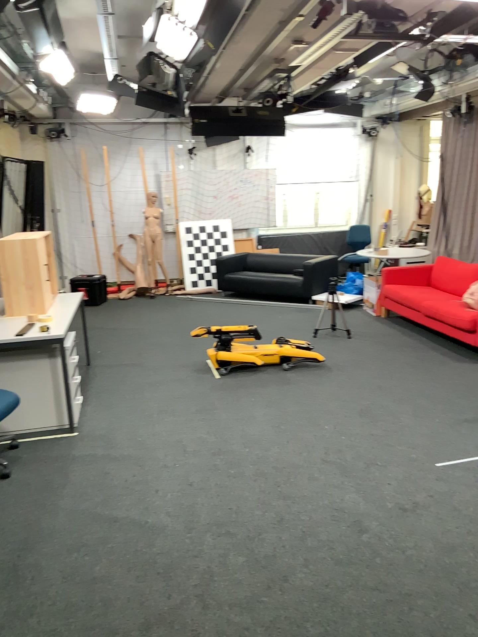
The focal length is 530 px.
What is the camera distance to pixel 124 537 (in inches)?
101

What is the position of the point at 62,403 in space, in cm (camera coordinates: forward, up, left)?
(375, -65, 124)

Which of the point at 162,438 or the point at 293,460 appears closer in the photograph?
the point at 293,460

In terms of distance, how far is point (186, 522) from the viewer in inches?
105

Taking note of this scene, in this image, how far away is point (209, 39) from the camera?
409 centimetres

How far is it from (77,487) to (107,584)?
0.85 metres

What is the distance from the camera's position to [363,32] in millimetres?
3955

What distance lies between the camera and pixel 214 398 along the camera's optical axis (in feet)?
14.1

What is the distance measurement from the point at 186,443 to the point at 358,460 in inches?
43.9

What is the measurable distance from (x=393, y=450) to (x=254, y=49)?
138 inches

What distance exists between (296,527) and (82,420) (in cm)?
198

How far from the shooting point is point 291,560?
2.37 meters

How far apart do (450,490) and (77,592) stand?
1962mm

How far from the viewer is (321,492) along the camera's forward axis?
289cm

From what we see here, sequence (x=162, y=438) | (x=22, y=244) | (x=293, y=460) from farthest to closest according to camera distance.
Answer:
(x=22, y=244) > (x=162, y=438) > (x=293, y=460)

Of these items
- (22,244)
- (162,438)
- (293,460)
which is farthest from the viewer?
(22,244)

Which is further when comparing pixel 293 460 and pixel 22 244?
pixel 22 244

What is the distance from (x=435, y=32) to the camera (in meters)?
3.66

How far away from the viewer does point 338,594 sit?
84.9 inches

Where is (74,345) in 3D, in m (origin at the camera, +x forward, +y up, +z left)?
(4.69, -0.30, 1.44)

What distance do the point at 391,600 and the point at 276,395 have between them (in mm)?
2254

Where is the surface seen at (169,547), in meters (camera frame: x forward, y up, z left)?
(2.48, -1.10, 0.32)
